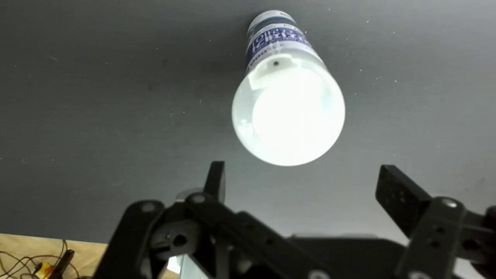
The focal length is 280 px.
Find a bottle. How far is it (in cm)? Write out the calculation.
Position in the image: (288, 102)
Endpoints: (243, 80), (343, 101)
Apparent size = sqrt((343 - 243)^2 + (101 - 80)^2) = 102 px
Actual size ≈ 5.4 cm
Distance from the camera = focal length * actual size / apparent size = 280 * 5.4 / 102 = 14.8 cm
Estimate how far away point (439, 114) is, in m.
0.399
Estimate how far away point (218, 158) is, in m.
0.443
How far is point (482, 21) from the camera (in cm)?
33.3
